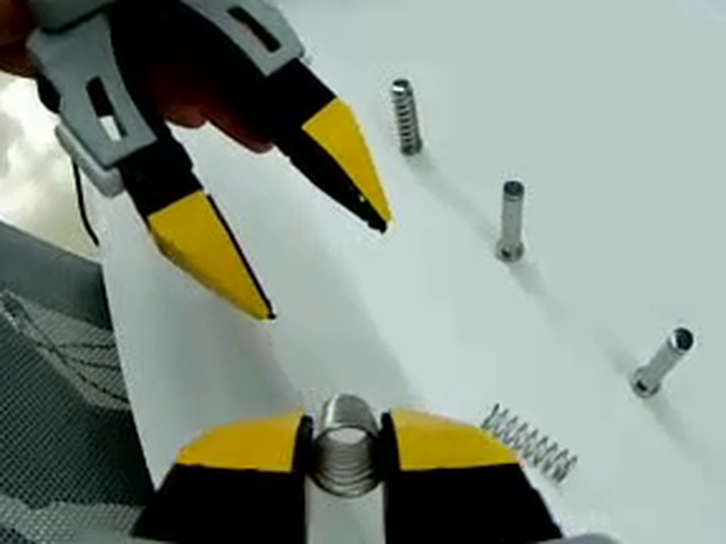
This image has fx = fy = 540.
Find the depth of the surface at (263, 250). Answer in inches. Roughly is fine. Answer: Close to 13 inches.
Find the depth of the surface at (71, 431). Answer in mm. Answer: The surface at (71, 431) sits about 294 millimetres away.
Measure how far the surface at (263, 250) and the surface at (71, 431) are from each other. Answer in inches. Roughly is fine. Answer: It's about 7 inches.
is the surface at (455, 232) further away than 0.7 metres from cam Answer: No
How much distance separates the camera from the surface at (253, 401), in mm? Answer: Around 286 millimetres.
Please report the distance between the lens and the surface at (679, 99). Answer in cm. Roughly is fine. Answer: Around 34 centimetres.
